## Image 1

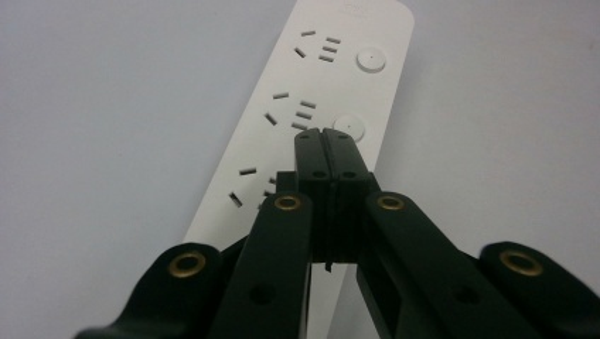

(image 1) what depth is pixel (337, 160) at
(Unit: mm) 92 mm
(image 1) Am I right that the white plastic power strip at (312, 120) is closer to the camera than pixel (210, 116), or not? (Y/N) Y
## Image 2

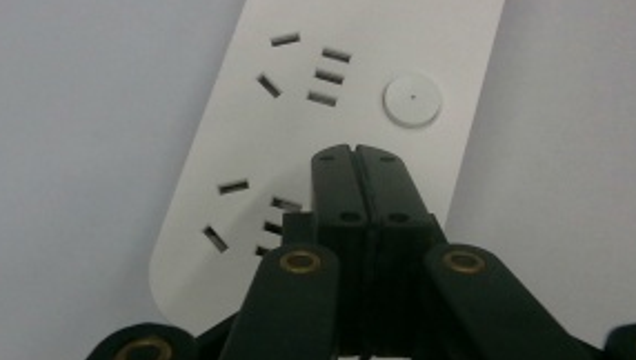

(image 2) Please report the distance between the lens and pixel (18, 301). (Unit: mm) 146 mm
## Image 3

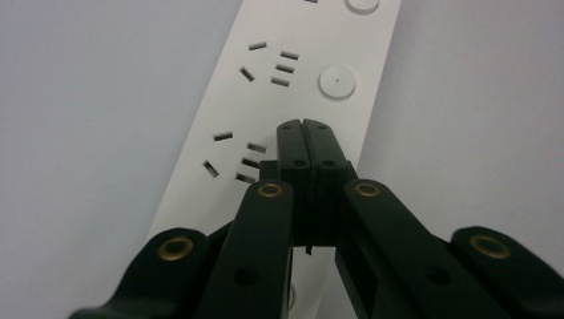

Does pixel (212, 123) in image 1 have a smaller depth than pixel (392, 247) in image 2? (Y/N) N
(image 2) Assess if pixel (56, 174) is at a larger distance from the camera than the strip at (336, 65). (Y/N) Y
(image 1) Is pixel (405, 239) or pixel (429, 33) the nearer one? pixel (405, 239)
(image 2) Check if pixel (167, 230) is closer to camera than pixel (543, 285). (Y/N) Y
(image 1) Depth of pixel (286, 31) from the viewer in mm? 167 mm
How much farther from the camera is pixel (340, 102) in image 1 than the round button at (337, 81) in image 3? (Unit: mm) 33 mm
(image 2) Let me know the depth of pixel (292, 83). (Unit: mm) 129 mm
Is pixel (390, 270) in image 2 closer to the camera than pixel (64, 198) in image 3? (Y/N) Y
